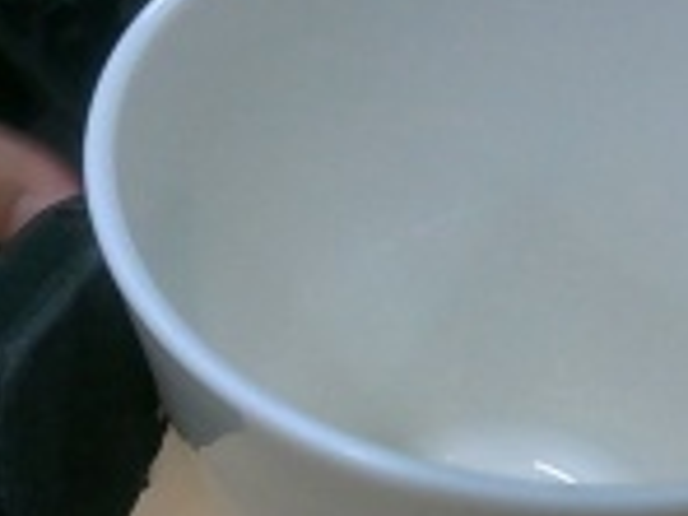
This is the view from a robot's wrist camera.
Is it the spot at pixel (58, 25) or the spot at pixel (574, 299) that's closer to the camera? spot at pixel (574, 299)
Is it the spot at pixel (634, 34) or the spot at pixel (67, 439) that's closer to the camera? spot at pixel (67, 439)
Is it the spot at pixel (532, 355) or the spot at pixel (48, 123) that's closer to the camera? spot at pixel (532, 355)
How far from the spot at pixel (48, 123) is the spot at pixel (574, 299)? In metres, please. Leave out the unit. 0.138
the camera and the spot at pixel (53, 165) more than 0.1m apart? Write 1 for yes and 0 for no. 1
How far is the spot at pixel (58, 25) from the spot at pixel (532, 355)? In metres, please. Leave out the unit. 0.129
